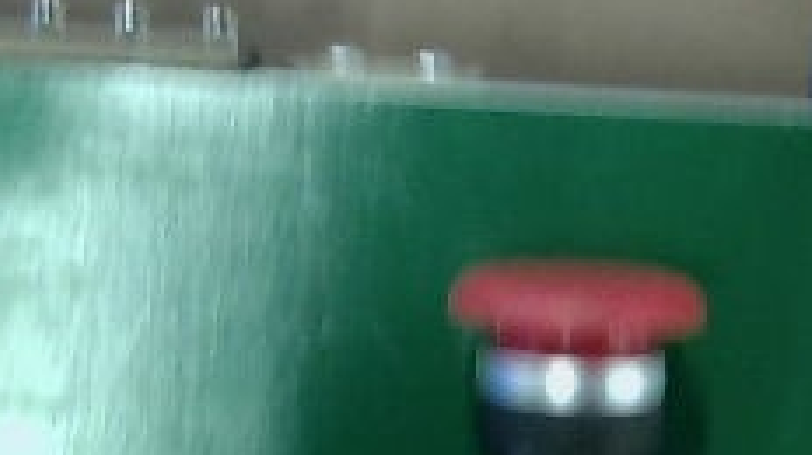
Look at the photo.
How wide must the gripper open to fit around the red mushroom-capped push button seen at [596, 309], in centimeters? Best guess: 1.6 centimeters.
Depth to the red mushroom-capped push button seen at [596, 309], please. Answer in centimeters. 26.4 centimeters.
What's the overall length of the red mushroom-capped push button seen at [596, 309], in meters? It's about 0.042 meters long.
